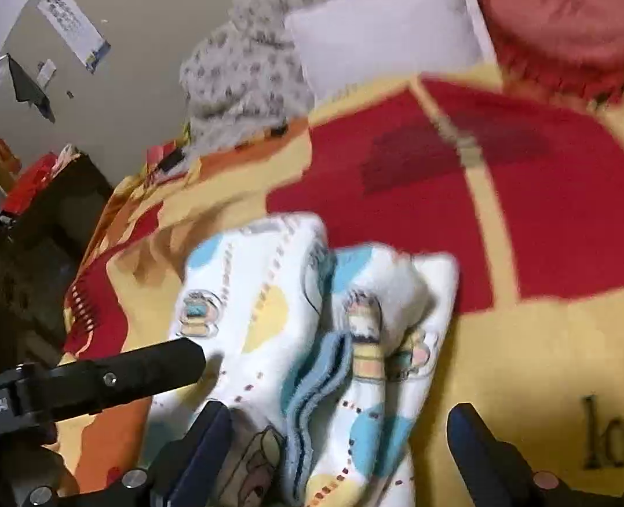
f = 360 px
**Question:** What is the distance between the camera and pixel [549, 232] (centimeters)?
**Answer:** ~12.9 centimeters

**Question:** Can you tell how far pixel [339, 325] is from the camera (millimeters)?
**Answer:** ~123 millimeters

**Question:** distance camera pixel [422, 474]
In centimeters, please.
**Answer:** ~11.8 centimeters

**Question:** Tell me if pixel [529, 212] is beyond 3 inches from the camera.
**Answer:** yes

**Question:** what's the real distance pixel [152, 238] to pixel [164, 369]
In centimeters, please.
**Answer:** ~22.5 centimeters

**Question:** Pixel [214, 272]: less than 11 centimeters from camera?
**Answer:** no

